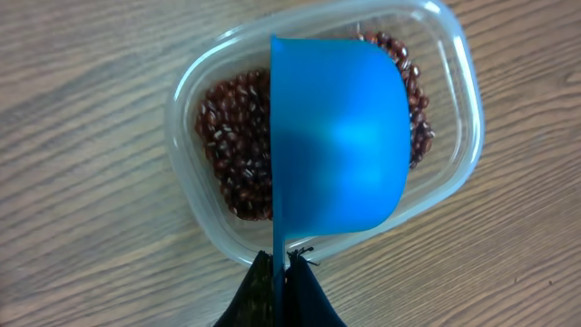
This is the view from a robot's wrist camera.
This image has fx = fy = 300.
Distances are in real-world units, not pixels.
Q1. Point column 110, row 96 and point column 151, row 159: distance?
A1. About 4.6 centimetres, straight-line.

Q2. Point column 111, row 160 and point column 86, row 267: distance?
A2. About 7.3 centimetres, straight-line.

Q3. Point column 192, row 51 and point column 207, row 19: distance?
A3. About 2.3 centimetres, straight-line.

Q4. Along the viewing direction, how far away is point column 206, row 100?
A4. I'd estimate 15.1 centimetres.

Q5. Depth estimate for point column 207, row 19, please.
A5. It's about 19.0 centimetres away.

